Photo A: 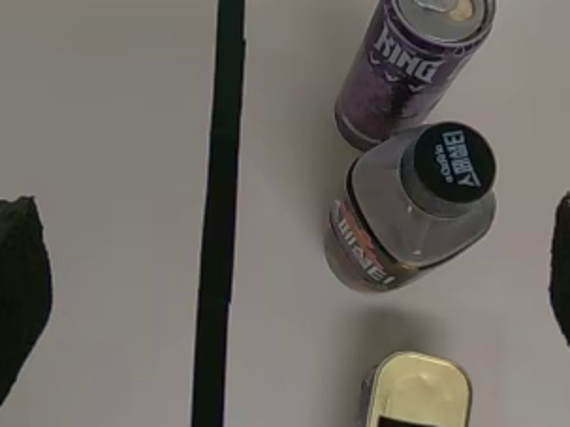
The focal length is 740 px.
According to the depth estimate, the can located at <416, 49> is 36cm from the camera.
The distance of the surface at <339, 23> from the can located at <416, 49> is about 17cm.
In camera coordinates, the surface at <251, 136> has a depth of 49cm.
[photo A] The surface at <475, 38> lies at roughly 35cm from the camera.
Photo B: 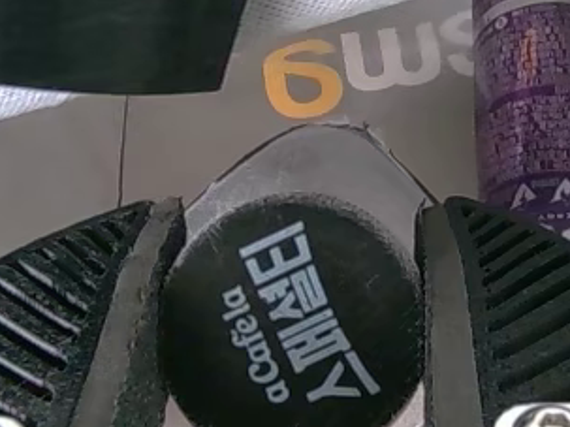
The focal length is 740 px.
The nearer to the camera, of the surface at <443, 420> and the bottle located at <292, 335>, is the surface at <443, 420>.
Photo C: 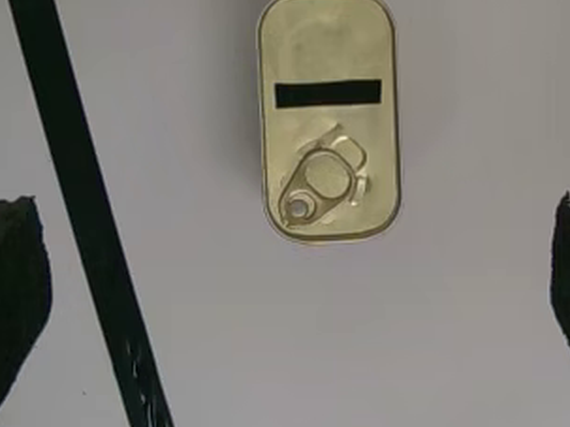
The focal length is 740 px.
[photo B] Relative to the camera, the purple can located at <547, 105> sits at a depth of 29cm.
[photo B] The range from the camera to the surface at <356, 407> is 10cm.
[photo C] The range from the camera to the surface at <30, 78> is 33cm.
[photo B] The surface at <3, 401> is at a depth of 8cm.
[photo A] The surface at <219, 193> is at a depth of 47cm.
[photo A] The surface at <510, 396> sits 46cm from the camera.
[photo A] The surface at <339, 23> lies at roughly 52cm from the camera.
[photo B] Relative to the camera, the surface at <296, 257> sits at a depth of 10cm.
